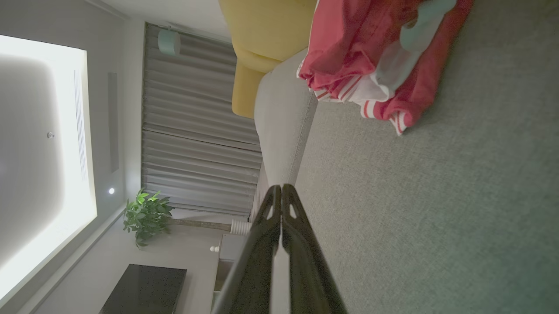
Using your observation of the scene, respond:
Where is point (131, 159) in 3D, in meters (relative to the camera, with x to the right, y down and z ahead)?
(-2.459, -0.244, 3.535)

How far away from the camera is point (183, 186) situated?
3.910 meters

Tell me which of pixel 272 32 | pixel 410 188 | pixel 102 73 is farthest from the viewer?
pixel 102 73

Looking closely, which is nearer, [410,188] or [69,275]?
[410,188]

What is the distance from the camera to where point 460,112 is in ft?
0.406

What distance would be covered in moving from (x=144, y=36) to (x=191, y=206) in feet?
9.157

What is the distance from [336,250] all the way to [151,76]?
154.98 inches

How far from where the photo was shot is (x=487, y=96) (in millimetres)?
111

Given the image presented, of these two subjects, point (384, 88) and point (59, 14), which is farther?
point (59, 14)

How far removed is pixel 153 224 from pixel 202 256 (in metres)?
0.896

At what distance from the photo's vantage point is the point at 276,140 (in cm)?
76.0

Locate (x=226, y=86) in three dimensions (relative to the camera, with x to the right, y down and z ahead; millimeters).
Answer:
(-844, -1393, 3396)

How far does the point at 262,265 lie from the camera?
6.6 cm

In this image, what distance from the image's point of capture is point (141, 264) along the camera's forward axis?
2791 millimetres

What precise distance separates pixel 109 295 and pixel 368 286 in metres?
3.109

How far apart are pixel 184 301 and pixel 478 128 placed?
306.6 cm

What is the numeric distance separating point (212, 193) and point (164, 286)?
180.9cm

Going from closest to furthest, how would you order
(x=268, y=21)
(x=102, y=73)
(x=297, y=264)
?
(x=297, y=264) → (x=268, y=21) → (x=102, y=73)

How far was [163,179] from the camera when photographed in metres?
3.818

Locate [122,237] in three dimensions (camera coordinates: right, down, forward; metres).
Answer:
(-2.306, 0.934, 3.112)

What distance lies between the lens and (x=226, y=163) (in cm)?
384.3

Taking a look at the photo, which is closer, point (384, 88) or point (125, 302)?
point (384, 88)

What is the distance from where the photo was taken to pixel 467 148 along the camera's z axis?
117 mm
